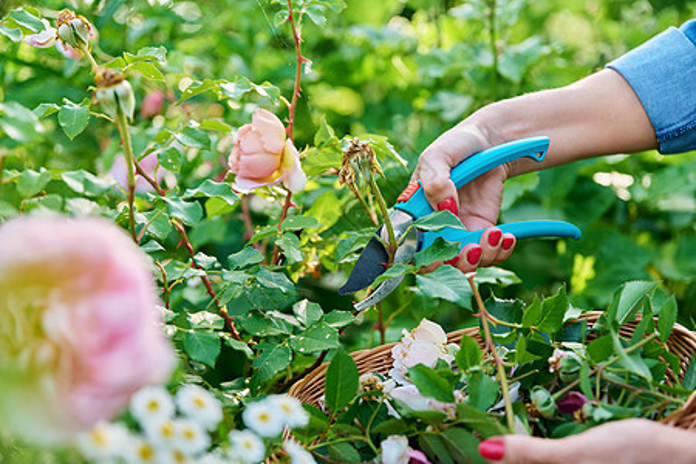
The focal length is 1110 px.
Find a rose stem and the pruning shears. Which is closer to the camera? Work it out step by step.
Rose stem: at (495, 354), depth ~ 75.9 cm
Pruning shears: at (423, 209), depth ~ 92.5 cm
Compare the depths: 75.9 < 92.5
Closer: rose stem
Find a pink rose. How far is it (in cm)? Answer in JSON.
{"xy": [265, 155], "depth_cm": 88.8}
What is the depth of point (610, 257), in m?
1.375
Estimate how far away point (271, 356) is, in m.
0.860
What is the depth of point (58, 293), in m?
0.587
